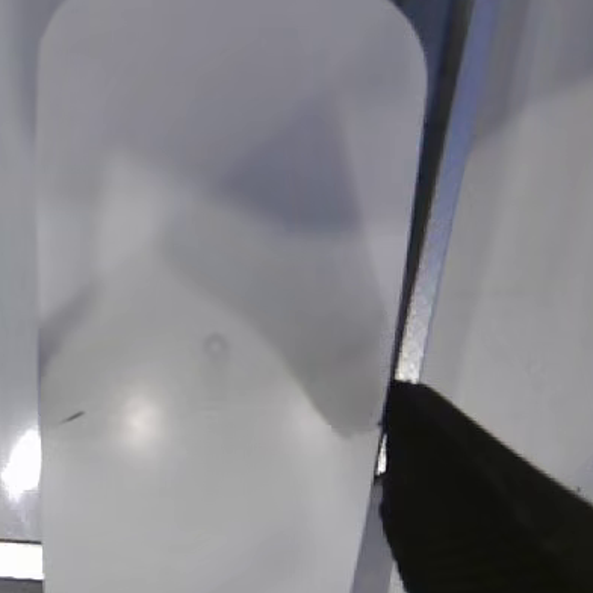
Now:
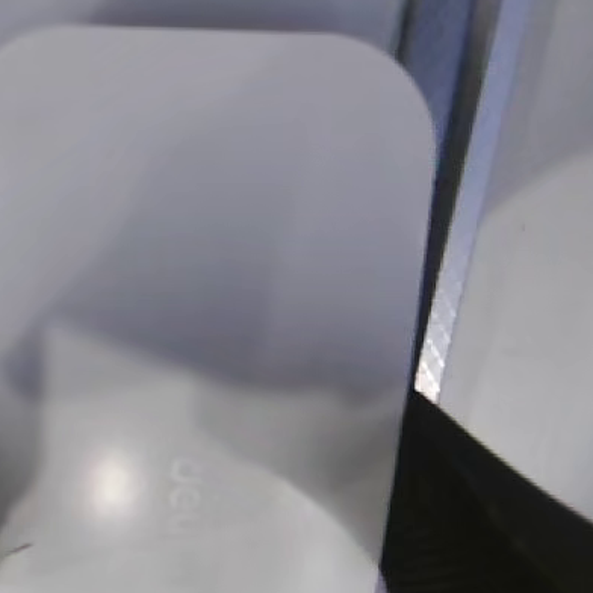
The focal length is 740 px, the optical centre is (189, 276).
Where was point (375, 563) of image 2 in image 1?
[368, 439]
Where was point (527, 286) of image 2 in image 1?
[508, 229]
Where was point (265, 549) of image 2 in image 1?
[273, 422]
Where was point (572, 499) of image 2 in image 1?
[552, 434]
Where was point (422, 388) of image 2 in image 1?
[414, 309]
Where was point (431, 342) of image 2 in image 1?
[422, 268]
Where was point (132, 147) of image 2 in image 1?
[173, 66]
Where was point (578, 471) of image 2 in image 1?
[557, 406]
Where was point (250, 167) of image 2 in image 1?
[268, 85]
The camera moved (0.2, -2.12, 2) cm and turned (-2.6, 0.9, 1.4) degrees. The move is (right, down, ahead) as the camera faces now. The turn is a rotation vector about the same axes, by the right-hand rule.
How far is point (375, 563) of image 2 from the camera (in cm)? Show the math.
In image 1: (368, 439)
Lens distortion: small
Without the rotation = (368, 439) rotated by (2.6, -0.9, -1.4) degrees = (358, 399)
Parallax in y = 399 - 563 = -164 px
Pixels from centre = 399 - 276 = 123 px
Depth = (focal length * move down - pixels from centre * move ahead) / parallax = (740 * (-2.12) - 123 * 2) / (-164) = (-1568.8 - 246) / (-164) = -1814.8 / (-164) = 11.1 cm
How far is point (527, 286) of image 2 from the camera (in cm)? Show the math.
In image 1: (508, 229)
Lens distortion: small
Without the rotation = (508, 229) rotated by (2.6, -0.9, -1.4) degrees = (494, 188)
Parallax in y = 188 - 286 = -98 px
Pixels from centre = 188 - 276 = -88 px
Depth = (focal length * move down - pixels from centre * move ahead) / parallax = (740 * (-2.12) - (-88) * 2) / (-98) = (-1568.8 - (-176)) / (-98) = -1392.8 / (-98) = 14.2 cm
